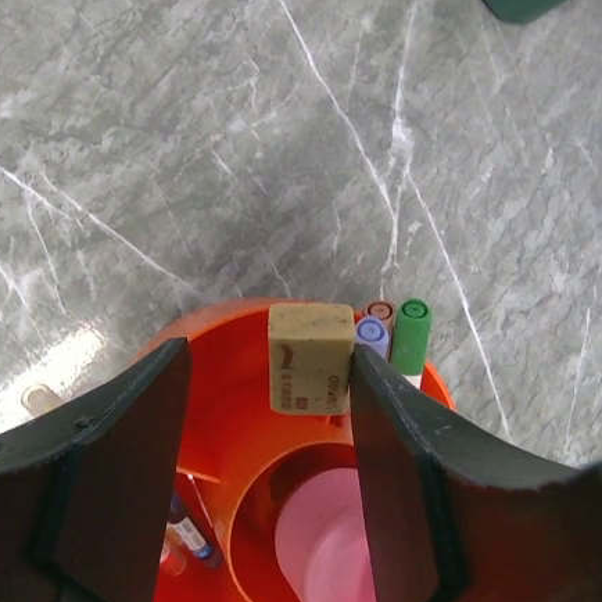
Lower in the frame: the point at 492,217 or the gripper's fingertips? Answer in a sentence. In the frame, the gripper's fingertips appear lower than the point at 492,217.
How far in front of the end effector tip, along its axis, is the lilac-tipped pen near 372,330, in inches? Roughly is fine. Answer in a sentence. Depth-wise, along the approach, the lilac-tipped pen near 372,330 lies in front of the fingers by 1in.
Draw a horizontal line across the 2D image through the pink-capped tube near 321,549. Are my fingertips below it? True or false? False.
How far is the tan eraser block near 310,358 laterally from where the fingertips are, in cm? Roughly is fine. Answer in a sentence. I need to move sideways to line up with the tan eraser block near 310,358, and the move is 1cm to the right.
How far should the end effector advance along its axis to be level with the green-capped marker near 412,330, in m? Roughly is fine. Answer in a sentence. The gripper's remaining advance to be level with the green-capped marker near 412,330 is 0.03m.
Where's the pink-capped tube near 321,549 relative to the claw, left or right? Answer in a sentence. To center on the pink-capped tube near 321,549, the arm must translate right.
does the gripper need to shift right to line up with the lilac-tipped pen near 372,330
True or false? true
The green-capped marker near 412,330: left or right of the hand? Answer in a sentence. In this image, the green-capped marker near 412,330 sits on the gripper's right.
